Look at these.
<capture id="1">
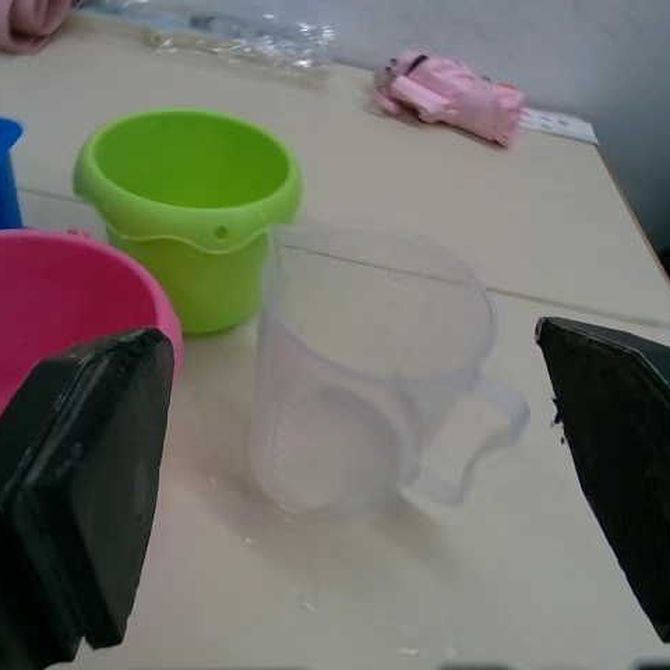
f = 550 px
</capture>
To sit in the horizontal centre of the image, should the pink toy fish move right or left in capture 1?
Left.
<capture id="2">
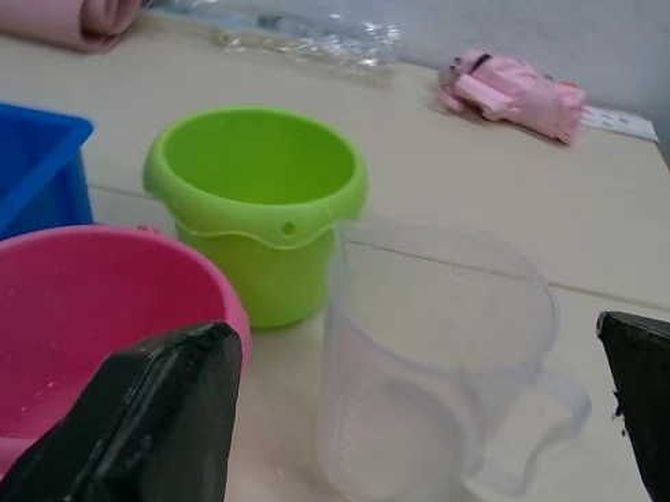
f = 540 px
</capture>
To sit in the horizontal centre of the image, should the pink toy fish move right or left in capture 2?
Left.
